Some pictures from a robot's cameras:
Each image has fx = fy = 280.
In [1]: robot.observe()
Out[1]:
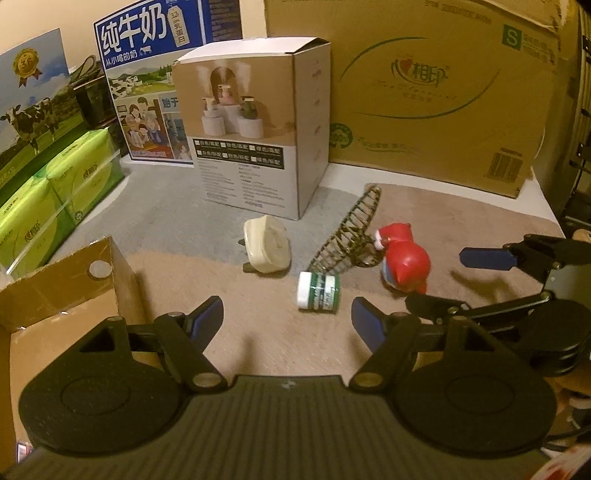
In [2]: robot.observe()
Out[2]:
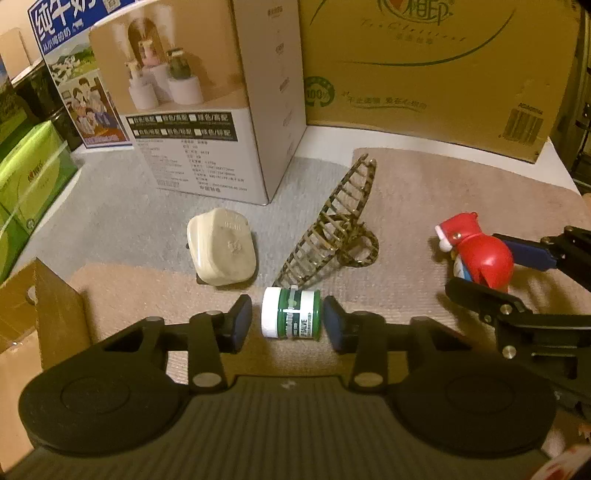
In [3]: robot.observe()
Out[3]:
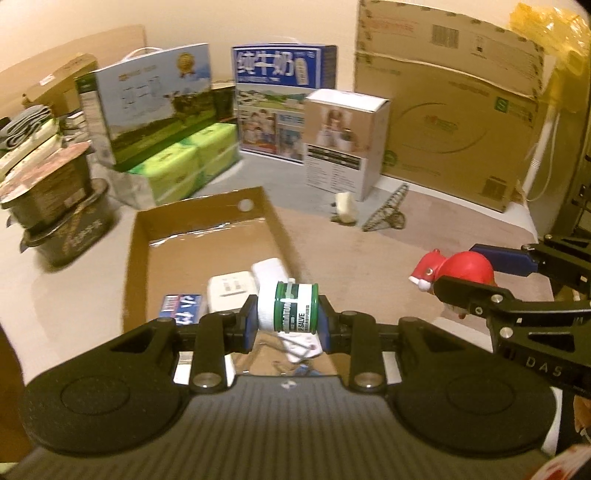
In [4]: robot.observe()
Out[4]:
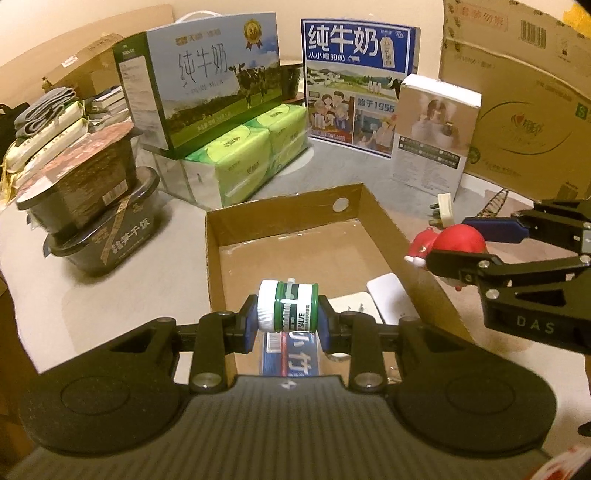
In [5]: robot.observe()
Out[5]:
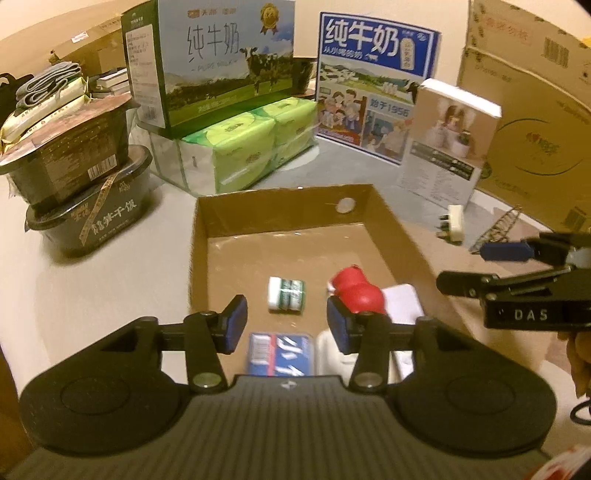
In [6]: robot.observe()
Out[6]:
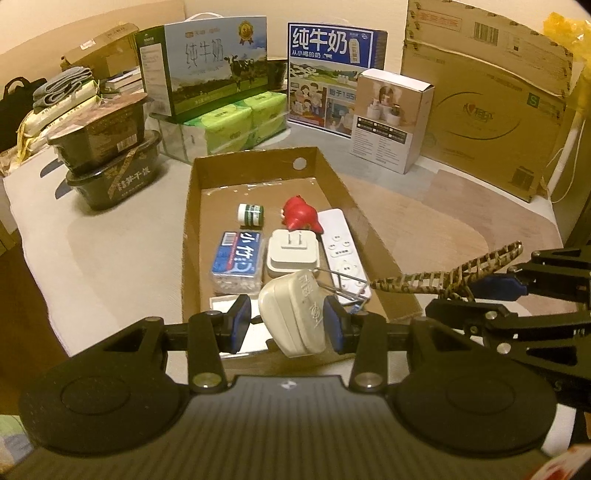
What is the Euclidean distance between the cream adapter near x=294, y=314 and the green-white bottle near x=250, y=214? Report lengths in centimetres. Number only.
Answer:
25.9
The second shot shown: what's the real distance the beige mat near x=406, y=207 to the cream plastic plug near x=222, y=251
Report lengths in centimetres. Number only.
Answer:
15.8
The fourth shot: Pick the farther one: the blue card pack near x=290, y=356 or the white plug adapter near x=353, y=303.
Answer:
white plug adapter
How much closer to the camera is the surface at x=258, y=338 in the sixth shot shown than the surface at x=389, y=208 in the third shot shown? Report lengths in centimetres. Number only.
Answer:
17.7
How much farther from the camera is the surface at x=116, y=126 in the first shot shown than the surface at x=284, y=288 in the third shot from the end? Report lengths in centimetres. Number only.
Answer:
26.6
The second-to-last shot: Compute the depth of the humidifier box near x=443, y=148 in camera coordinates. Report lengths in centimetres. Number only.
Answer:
35.7
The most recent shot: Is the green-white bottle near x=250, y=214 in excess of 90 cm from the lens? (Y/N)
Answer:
N.
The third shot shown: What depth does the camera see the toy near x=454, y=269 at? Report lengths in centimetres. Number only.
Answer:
16.4
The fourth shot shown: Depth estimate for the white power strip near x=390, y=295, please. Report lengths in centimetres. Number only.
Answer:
28.0
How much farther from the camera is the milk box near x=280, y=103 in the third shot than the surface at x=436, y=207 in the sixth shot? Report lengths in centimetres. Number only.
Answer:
11.3
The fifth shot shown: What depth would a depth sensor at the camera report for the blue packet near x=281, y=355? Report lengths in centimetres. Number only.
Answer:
19.7
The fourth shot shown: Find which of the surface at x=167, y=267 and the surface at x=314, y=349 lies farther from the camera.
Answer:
surface at x=167, y=267
